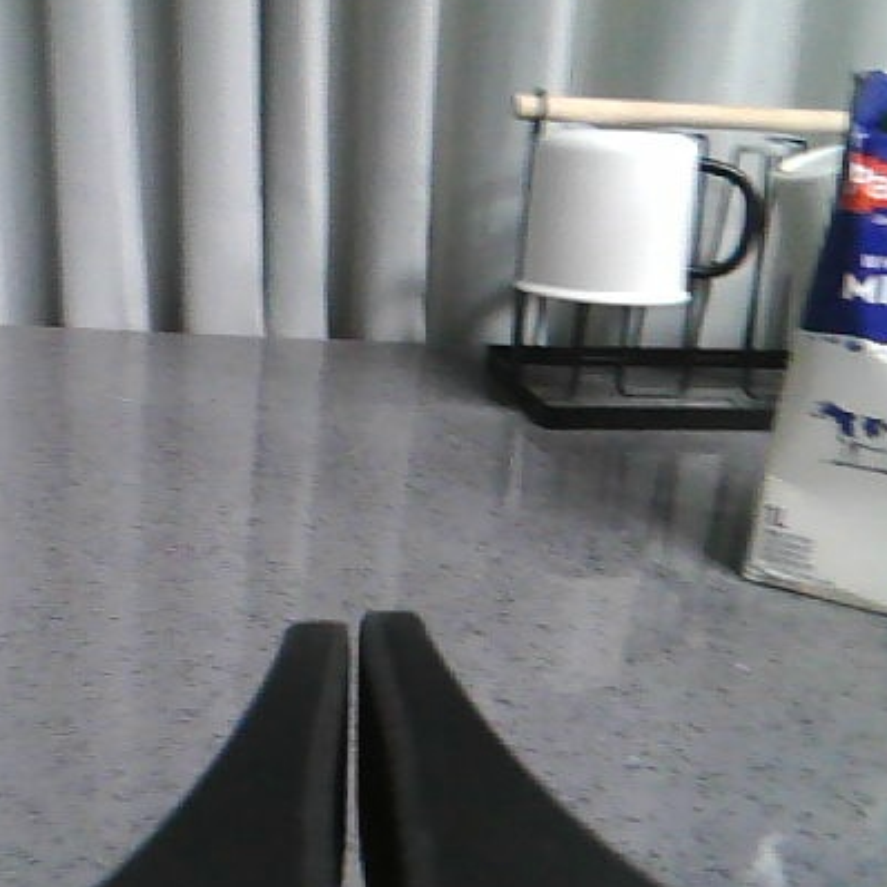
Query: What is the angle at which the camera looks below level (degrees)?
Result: 20
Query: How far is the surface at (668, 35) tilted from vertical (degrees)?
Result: 1
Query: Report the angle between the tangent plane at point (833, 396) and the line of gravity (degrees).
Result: 5
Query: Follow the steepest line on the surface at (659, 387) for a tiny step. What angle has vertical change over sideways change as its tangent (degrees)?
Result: 1
